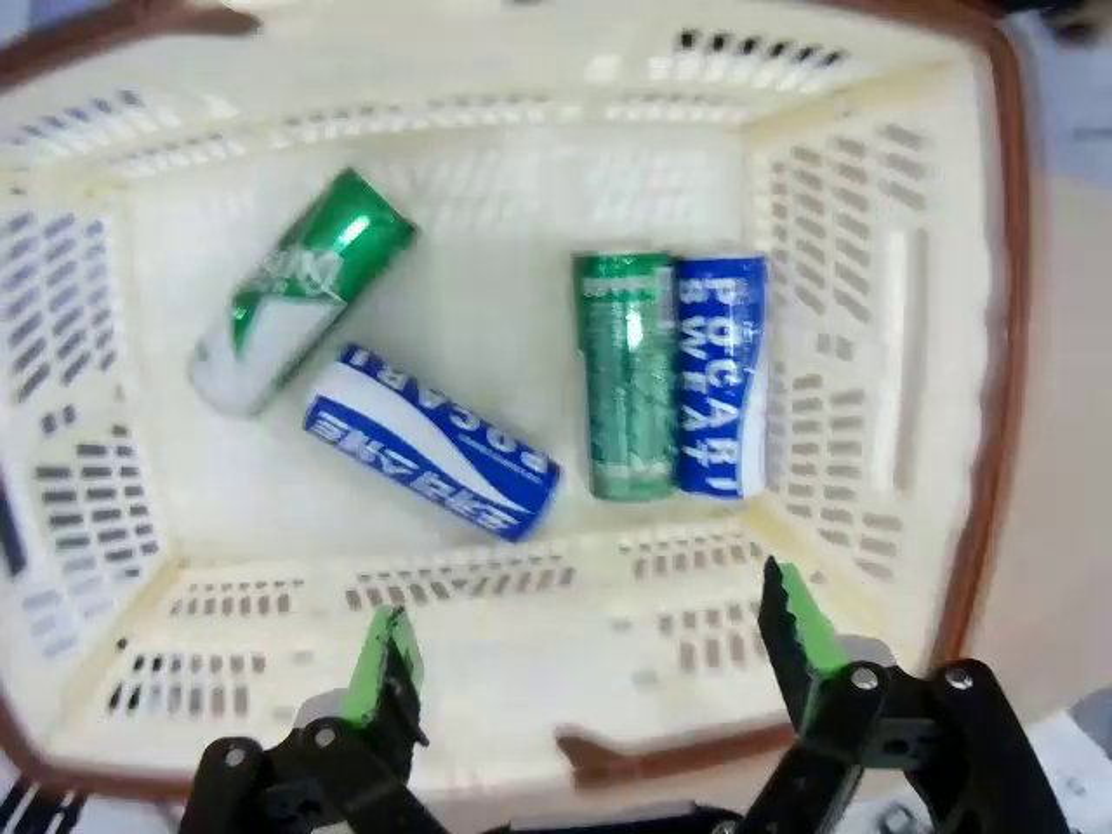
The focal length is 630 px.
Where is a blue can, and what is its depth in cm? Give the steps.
Location: (400, 426)
Opposite edges: (320, 381), (542, 510)
Apparent span = √((542 - 320)² + (510 - 381)²) = 257 px
True span ≈ 12.7 cm
Depth = focal length × true span / apparent span = 630 × 12.7 / 257 = 31.1 cm
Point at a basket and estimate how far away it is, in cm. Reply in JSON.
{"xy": [202, 560], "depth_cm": 34.6}
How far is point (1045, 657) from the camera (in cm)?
50.4
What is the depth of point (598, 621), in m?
0.284
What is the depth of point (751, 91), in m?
0.240
